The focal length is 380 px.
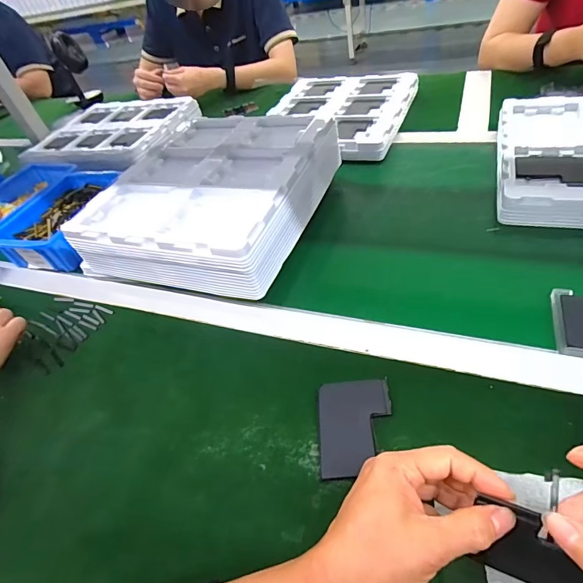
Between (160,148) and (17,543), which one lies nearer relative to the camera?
(17,543)

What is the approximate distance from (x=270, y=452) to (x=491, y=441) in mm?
191

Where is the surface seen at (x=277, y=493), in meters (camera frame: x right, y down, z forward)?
(-0.011, 0.168, 0.317)

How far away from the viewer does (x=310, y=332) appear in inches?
16.87

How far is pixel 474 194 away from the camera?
52.4 cm

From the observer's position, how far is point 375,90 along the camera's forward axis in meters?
0.790

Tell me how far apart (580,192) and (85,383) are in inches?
24.20

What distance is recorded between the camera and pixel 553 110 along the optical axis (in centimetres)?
57.8

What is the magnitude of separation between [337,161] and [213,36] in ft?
2.355

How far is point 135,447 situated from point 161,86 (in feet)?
2.868

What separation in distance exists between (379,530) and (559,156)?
0.538 meters

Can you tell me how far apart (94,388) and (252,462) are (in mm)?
205

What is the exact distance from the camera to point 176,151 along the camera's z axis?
1.955 feet

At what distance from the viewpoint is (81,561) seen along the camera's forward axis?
12.17 inches

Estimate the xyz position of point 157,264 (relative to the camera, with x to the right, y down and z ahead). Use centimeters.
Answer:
(-15.8, -3.2, 46.0)

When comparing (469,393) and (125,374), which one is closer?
(469,393)

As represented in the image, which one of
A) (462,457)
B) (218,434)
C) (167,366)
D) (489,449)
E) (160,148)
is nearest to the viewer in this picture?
(462,457)

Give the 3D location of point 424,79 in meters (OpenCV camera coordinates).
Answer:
(0.300, -0.477, 0.850)

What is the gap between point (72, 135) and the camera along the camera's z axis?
0.869m

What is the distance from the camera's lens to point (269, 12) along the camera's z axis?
0.967 meters

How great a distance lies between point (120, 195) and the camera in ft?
1.758

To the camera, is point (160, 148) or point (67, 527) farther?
point (160, 148)

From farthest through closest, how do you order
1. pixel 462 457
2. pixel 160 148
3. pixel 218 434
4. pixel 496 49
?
pixel 496 49, pixel 160 148, pixel 218 434, pixel 462 457
